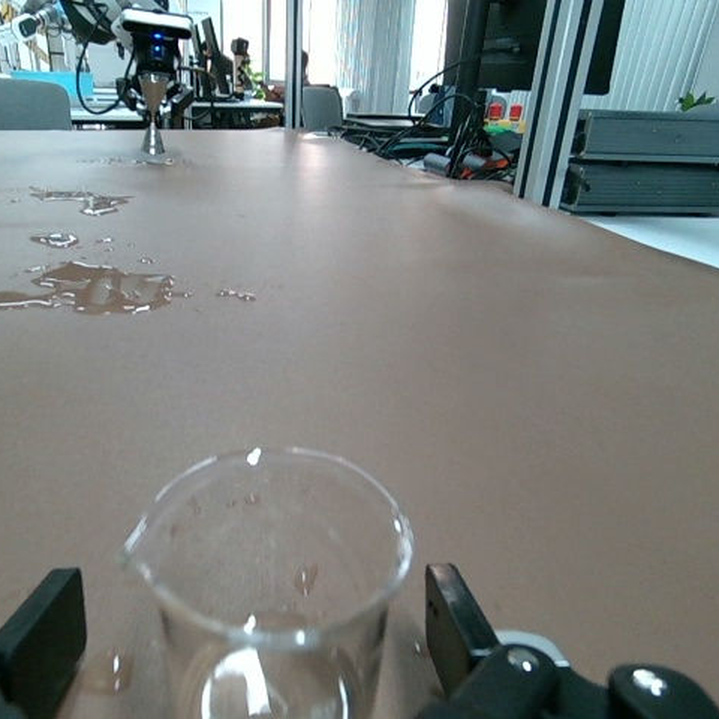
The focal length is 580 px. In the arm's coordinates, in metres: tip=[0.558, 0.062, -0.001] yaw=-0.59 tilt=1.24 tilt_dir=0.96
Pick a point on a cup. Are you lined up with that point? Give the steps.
Cup: pixel (270, 553)
Going straight down, the gripper lands at: (257, 598)
Offset right in the image ≈ 0.004 m
Offset up in the image ≈ 0.017 m
Image right, in the arm's axes = (cos(yaw), sin(yaw)) = (cos(-0.59), sin(-0.59)) = (0.831, -0.556)
Image up, in the arm's axes = (-sin(yaw), cos(yaw)) = (0.556, 0.831)
Move = offset right · image right + offset up · image up = 0.004 · (0.831, -0.556) + 0.017 · (0.556, 0.831) = (0.013, 0.012) m
Target = tip + move = (0.558, 0.062) + (0.013, 0.012) = (0.571, 0.074) m
Length of the move = √(0.013² + 0.012²) = 0.018 m
Lined up (within 0.02 m)? 0.018 < 0.02, so yes
